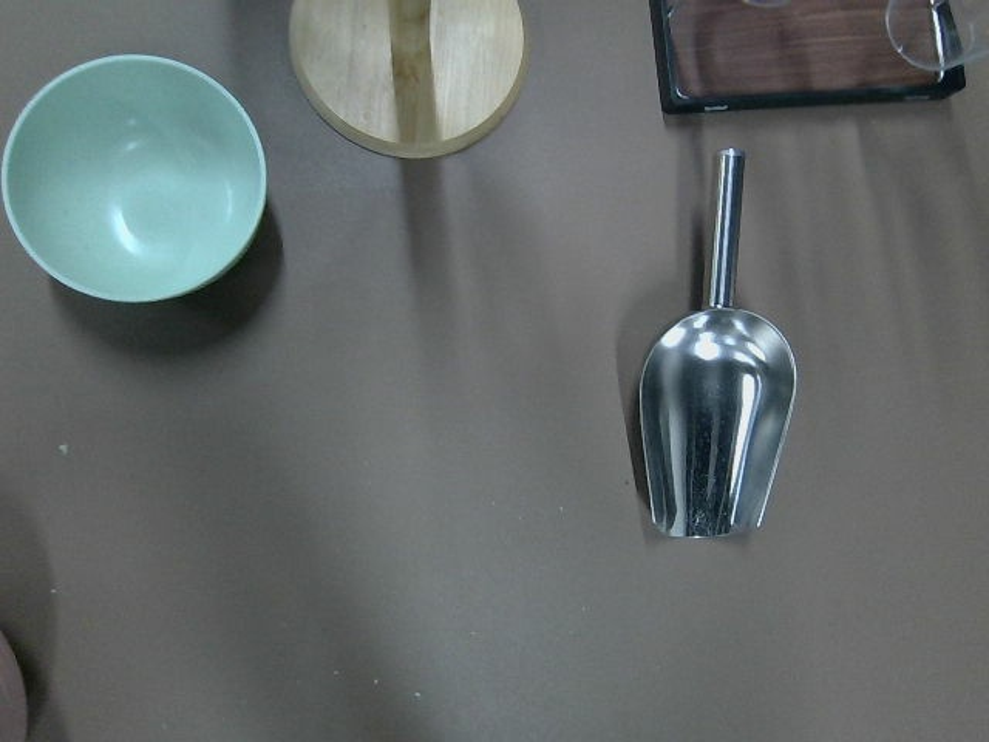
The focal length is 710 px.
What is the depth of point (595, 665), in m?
0.445
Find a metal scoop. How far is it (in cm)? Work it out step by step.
Pixel: (719, 377)
Edges: (717, 178), (717, 535)
Size in the image = 535 - 178 = 357 px
Physical size ≈ 21.8 cm
Depth = focal length * physical size / size in the image = 710 * 21.8 / 357 = 43.4 cm
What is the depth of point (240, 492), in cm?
42.7
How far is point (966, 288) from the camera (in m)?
0.492
